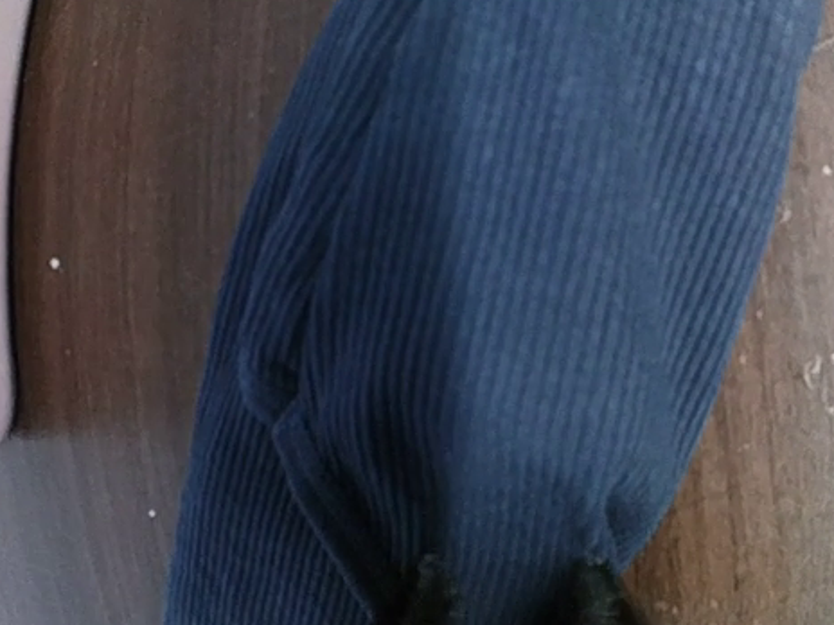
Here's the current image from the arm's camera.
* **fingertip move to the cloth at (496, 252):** Left: 0.2 cm / up: 5.6 cm / forward: 1.3 cm
